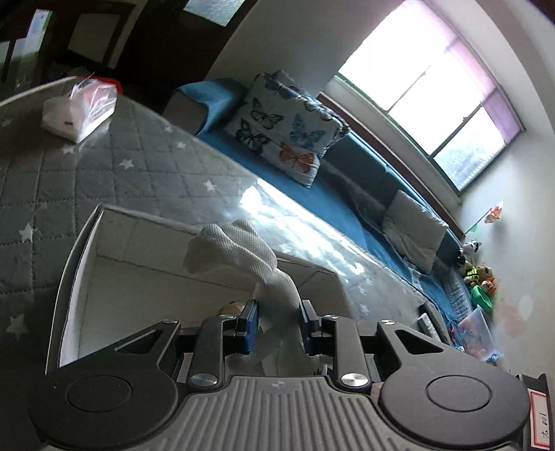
- closest to cam between pixel (172, 38) and pixel (464, 141)?
= pixel (172, 38)
- Report the depth value at pixel (383, 36). Answer in cm.
= 175
- Checking: how far is pixel (443, 313) from my camera right now? Answer in cm.
= 154
- Compute the depth of pixel (421, 76) in camera coordinates. Answer in cm.
= 191
- What is the distance between pixel (464, 141) and pixel (443, 313), measured point to point? Answer in cm.
= 195
- Is pixel (389, 342) out past 16 cm from the camera?
= no
